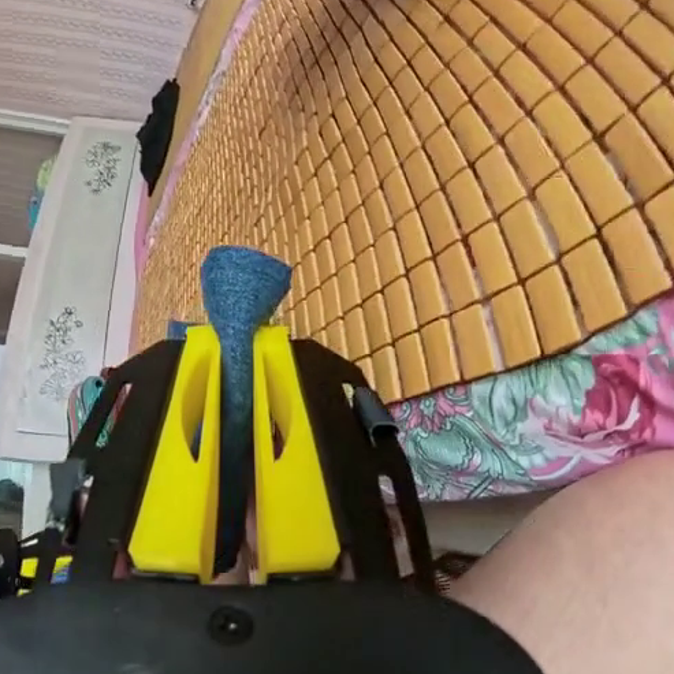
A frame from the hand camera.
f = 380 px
Checking the spot at pixel (134, 152) against the spot at pixel (242, 234), the farther from the camera turns out to be the spot at pixel (134, 152).
The distance from the camera to the spot at pixel (574, 378) is 0.17 m.
Relative to the camera, the spot at pixel (136, 141) sits at a depth of 1.73 m.
Seen from the camera, the spot at pixel (33, 152) lies at a depth of 1.54 m.
